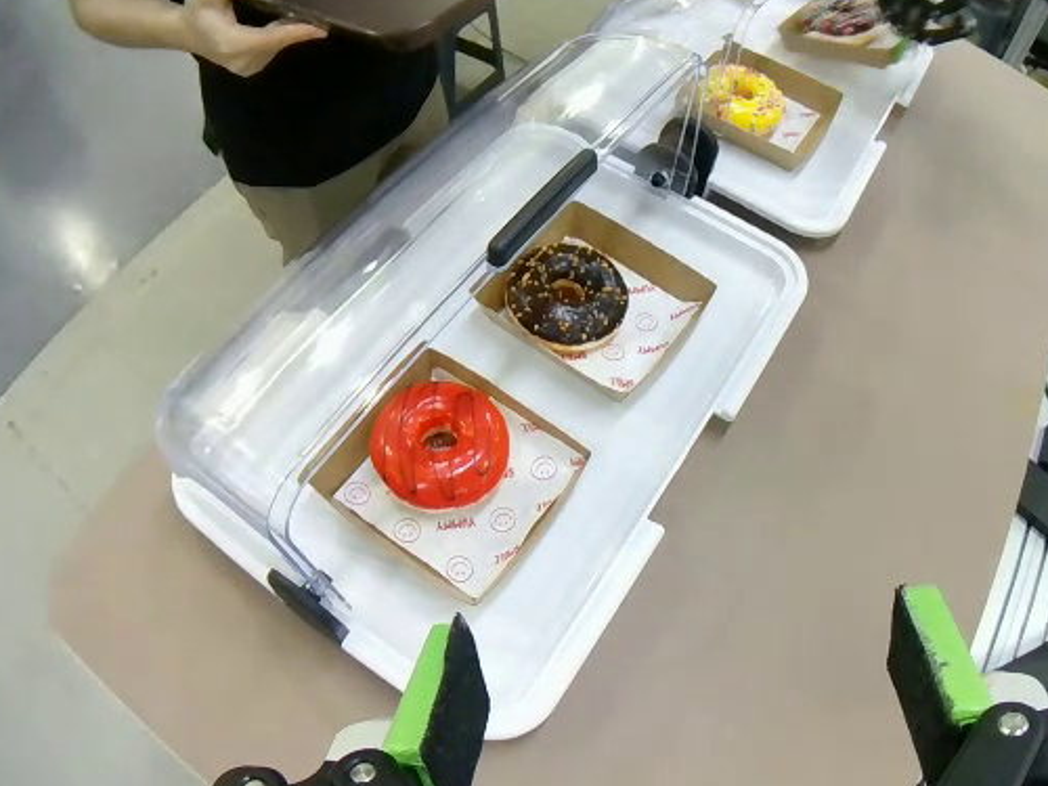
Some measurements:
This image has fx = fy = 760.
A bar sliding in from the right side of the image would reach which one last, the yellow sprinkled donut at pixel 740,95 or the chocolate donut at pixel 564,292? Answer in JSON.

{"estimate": "the chocolate donut"}

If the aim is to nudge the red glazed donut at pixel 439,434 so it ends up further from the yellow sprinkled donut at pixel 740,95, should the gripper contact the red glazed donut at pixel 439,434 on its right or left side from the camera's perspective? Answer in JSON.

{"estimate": "right"}

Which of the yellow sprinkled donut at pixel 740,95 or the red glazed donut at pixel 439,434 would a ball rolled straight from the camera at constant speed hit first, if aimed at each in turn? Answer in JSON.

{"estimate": "the red glazed donut"}

